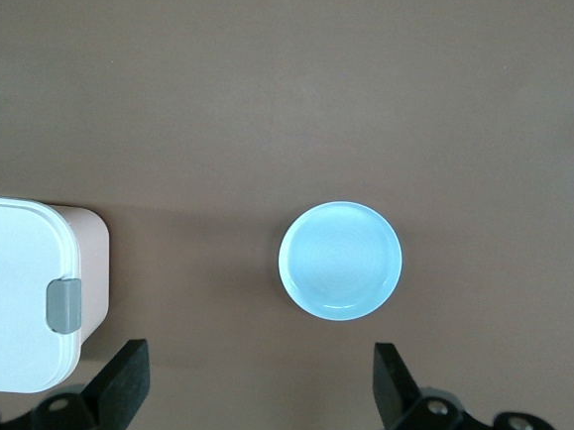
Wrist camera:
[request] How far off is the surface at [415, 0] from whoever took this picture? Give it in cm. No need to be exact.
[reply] 54 centimeters.
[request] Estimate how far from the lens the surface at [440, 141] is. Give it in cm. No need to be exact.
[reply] 56 centimeters.
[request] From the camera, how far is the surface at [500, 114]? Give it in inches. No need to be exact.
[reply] 22 inches.
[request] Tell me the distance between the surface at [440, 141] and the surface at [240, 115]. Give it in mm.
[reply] 299 millimeters.
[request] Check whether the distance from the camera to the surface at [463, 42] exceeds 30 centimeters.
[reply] Yes.
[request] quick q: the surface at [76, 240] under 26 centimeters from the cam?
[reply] No.
